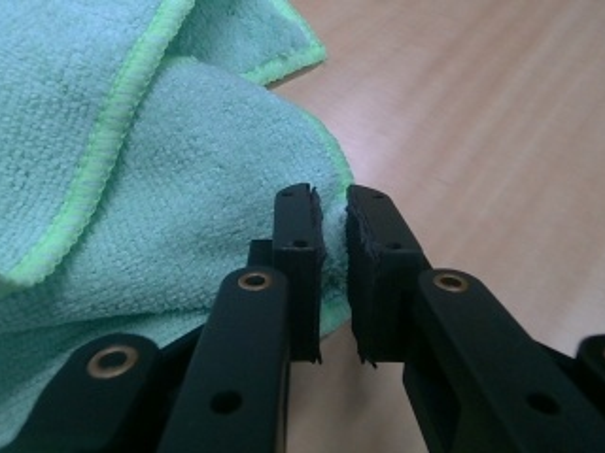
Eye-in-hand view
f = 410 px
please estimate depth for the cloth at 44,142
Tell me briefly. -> The camera is separated from the cloth at 44,142 by 0.096 m.
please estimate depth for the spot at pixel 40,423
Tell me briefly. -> The camera is separated from the spot at pixel 40,423 by 0.048 m.
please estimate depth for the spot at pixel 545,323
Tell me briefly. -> The camera is separated from the spot at pixel 545,323 by 0.116 m.
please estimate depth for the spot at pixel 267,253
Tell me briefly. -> The camera is separated from the spot at pixel 267,253 by 0.088 m.
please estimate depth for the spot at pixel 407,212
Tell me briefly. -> The camera is separated from the spot at pixel 407,212 by 0.125 m.
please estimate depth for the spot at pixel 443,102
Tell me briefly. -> The camera is separated from the spot at pixel 443,102 by 0.142 m.
